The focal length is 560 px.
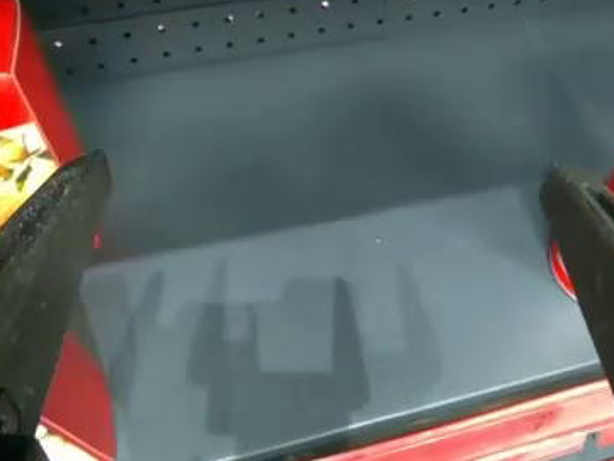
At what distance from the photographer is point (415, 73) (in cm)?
44.1

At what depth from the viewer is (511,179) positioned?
394mm

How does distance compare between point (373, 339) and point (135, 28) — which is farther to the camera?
point (135, 28)

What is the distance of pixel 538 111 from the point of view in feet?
1.41

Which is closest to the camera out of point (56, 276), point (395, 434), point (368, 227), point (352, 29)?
point (56, 276)

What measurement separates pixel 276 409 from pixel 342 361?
46 mm

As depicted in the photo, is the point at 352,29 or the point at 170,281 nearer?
the point at 170,281

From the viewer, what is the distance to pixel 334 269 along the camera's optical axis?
34.6cm

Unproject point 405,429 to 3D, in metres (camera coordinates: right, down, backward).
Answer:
(0.053, 0.107, -0.305)

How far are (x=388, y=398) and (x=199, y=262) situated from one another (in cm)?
13.5

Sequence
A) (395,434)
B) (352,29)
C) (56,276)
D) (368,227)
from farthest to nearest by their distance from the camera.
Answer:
1. (352,29)
2. (368,227)
3. (395,434)
4. (56,276)

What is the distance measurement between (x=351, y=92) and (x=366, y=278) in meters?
0.16

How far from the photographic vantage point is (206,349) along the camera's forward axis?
31.4 centimetres

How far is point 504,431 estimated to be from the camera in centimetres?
32.1

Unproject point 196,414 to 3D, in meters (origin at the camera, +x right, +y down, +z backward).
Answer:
(-0.059, 0.097, -0.296)

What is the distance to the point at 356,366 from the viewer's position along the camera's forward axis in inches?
12.49

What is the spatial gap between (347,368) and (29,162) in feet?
0.65

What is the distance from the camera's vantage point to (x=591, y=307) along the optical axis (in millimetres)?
110

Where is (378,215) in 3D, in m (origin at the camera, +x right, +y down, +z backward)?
(0.047, -0.010, -0.369)

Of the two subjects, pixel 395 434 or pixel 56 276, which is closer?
pixel 56 276

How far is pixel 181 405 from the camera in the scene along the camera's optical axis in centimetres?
29.8

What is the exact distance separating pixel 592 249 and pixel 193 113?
338 mm

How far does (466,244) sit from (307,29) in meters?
0.21
